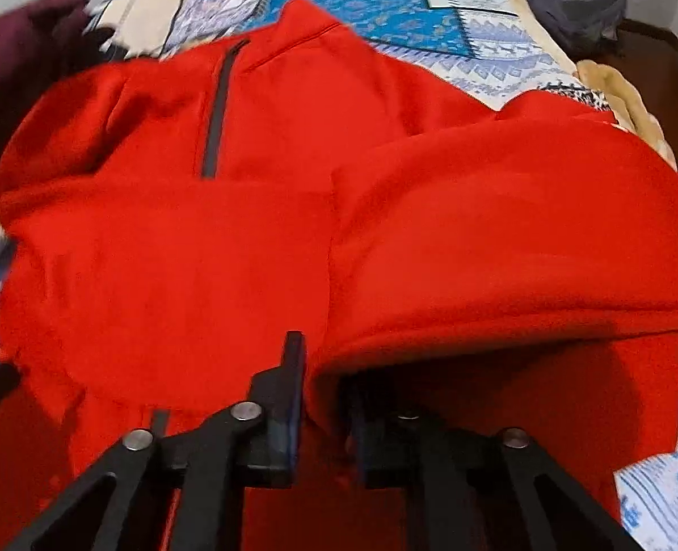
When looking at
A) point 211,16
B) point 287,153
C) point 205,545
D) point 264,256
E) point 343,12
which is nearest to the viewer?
point 205,545

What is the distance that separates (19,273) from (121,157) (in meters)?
0.153

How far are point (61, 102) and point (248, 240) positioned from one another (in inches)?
8.63

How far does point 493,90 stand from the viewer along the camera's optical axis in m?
0.244

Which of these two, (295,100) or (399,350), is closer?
(399,350)

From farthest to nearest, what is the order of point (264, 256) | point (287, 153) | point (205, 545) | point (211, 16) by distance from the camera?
point (211, 16) → point (287, 153) → point (264, 256) → point (205, 545)

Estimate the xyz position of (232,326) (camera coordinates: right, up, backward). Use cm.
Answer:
(-5.2, -2.5, -16.6)

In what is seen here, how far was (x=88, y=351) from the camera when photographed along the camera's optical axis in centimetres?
17.6

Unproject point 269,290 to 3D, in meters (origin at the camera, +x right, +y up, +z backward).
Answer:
(-0.034, -0.007, -0.172)

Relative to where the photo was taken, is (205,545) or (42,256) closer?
(205,545)

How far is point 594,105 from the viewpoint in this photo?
0.532 ft

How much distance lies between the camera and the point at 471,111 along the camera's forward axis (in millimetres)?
214

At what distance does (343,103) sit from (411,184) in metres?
0.098

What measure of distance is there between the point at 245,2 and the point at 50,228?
0.385 metres

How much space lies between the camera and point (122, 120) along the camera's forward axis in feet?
0.751

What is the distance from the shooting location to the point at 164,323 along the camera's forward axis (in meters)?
0.177

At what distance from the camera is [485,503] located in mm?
64

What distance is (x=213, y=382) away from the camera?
0.152 m

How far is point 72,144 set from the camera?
21.4 centimetres

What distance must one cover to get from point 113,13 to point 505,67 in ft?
2.041

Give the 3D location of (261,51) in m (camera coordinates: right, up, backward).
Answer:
(-0.062, 0.185, -0.242)

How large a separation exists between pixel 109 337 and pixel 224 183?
0.123 meters

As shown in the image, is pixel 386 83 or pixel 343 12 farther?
pixel 343 12
